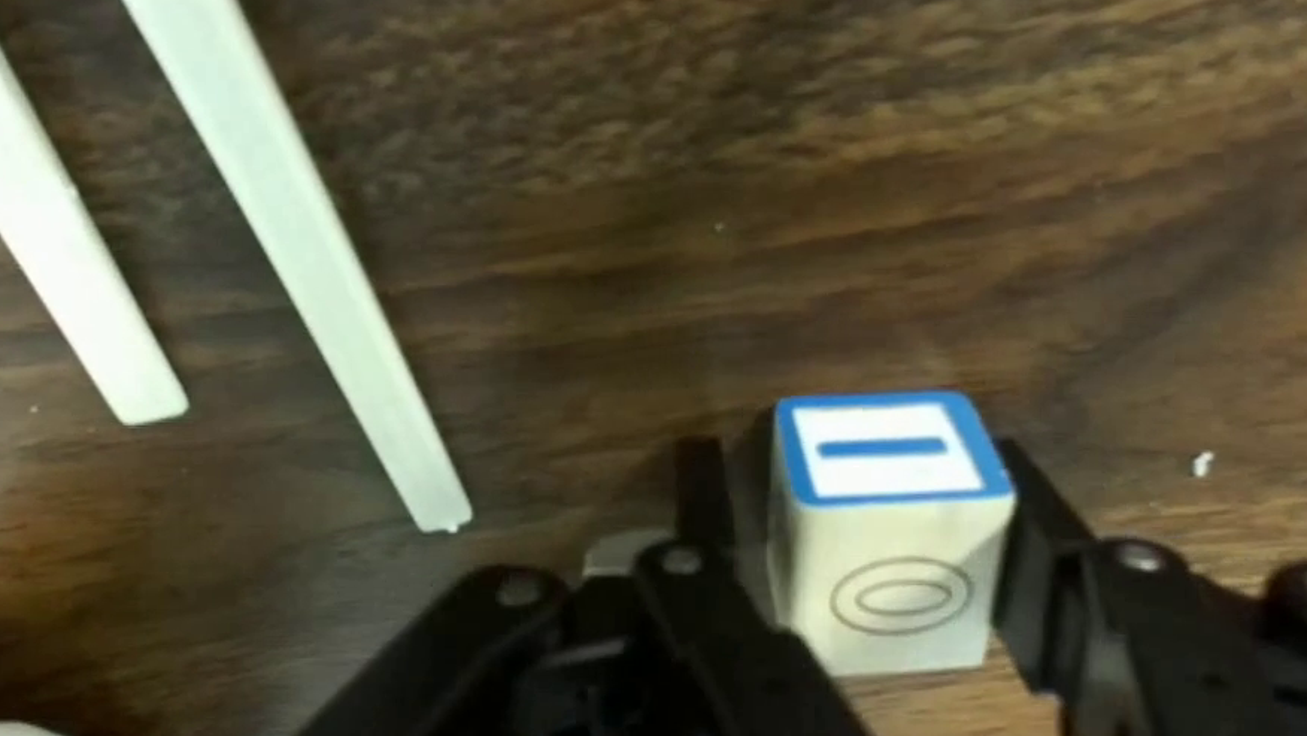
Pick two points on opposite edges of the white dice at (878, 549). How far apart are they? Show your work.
Actual size: about 4.2 cm
Endpoints: (855, 678), (907, 393)
Size in the image = sqrt((907 - 855)^2 + (678 - 393)^2) = 290 px
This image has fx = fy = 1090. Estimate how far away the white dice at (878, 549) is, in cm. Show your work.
Distance from the camera = focal length * actual size / size in the image = 1090 * 4.2 / 290 = 15.8 cm
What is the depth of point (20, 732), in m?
0.158
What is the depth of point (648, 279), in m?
0.156
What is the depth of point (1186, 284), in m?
0.161
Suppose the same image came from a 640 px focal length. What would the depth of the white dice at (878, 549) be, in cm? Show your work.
Distance from the camera = focal length * actual size / size in the image = 640 * 4.2 / 290 = 9.3 cm
